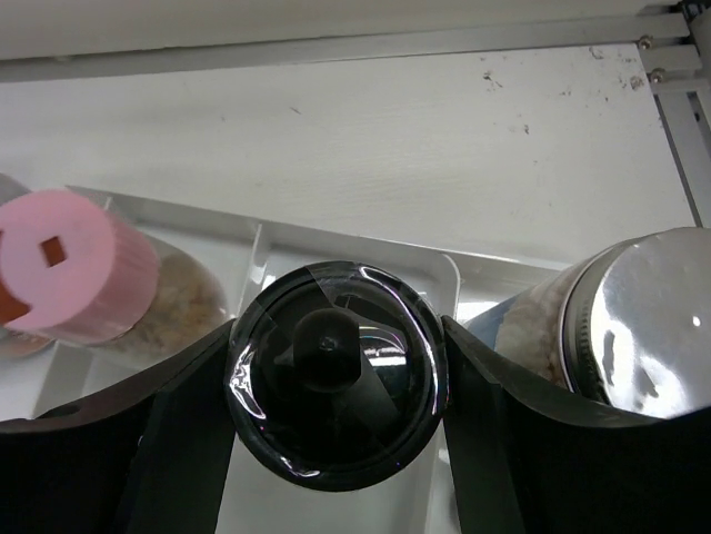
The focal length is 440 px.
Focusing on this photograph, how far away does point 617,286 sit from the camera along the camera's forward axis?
0.10m

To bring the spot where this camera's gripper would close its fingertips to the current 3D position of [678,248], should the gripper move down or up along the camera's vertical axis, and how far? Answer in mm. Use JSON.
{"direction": "up", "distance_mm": 24}

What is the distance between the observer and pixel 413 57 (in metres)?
0.29

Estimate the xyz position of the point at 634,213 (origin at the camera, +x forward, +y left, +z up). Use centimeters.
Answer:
(26.5, -16.9, 3.5)

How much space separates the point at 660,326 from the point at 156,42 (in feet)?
1.07

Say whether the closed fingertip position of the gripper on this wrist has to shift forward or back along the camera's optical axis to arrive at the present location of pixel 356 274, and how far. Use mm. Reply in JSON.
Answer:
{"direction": "back", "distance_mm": 27}

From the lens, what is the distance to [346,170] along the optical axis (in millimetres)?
267

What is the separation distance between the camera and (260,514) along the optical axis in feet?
0.69

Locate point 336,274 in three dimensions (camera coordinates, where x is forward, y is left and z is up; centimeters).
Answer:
(12.2, 0.6, -0.1)

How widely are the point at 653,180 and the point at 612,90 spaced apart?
68mm

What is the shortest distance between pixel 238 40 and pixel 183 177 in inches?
4.25

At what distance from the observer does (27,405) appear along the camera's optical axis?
8.69 inches

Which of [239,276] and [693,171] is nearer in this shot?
[239,276]

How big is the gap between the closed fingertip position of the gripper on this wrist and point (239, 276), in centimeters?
11.2

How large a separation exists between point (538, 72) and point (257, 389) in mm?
286

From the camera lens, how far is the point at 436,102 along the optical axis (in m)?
0.28

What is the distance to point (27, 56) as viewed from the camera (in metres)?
0.29

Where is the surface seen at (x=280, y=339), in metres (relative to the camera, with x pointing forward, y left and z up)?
(0.114, 0.020, -0.018)

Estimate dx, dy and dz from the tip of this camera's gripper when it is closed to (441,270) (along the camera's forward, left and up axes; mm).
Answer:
(80, -49, 19)

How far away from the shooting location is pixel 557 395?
0.08 metres

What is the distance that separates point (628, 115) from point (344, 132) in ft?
0.61

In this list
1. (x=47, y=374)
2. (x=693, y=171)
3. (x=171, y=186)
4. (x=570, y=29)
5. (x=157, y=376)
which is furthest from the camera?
(x=570, y=29)

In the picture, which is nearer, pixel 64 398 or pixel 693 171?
pixel 64 398

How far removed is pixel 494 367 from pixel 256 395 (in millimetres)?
58

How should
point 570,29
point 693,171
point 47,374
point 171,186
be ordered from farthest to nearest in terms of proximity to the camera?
point 570,29, point 693,171, point 171,186, point 47,374

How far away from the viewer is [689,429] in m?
0.04

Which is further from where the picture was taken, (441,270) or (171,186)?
(171,186)
